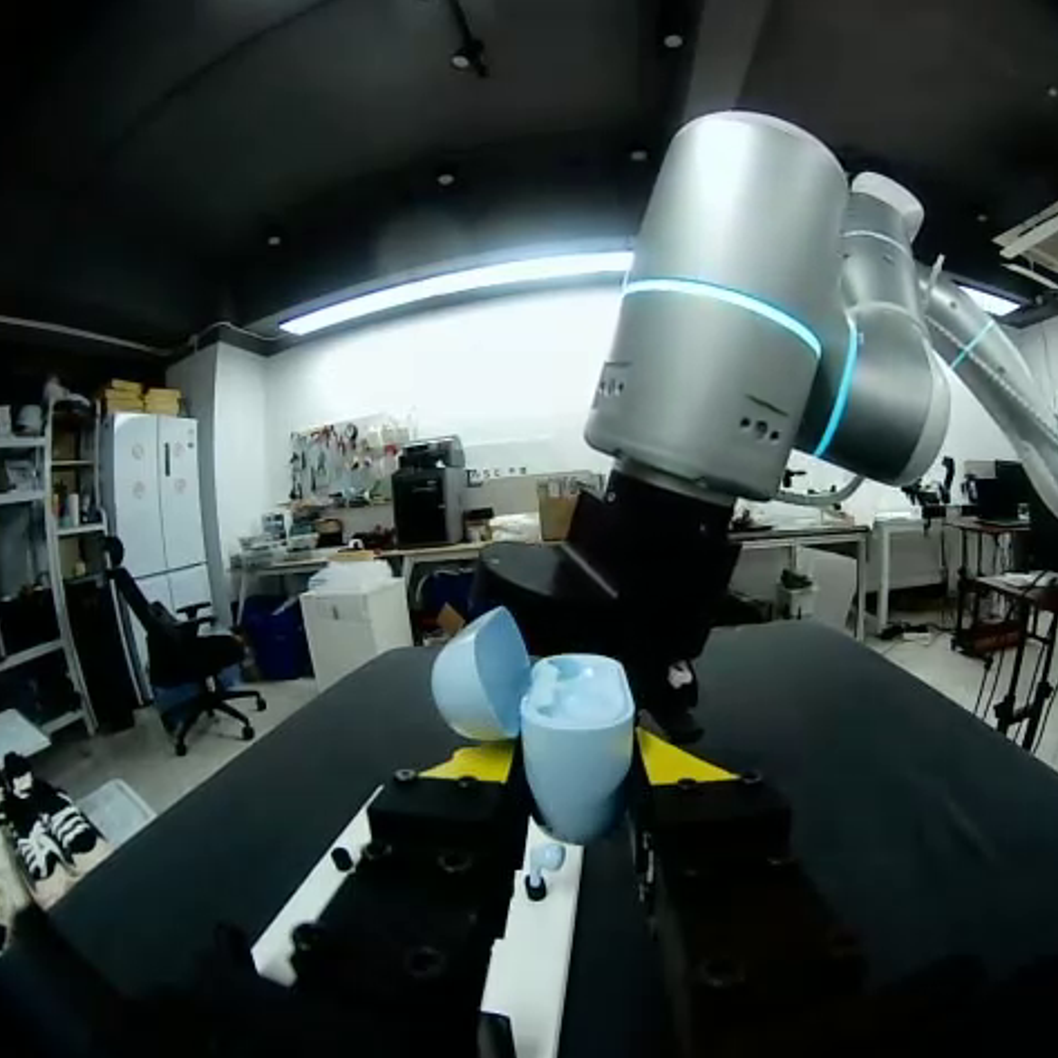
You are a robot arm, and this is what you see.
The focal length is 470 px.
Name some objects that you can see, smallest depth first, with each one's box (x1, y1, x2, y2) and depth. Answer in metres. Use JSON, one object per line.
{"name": "cardboard box", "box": [539, 485, 577, 541], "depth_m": 2.465}
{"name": "blue plastic bin", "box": [242, 595, 313, 680], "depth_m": 2.509}
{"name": "black coffee machine", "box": [391, 436, 467, 548], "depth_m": 2.663}

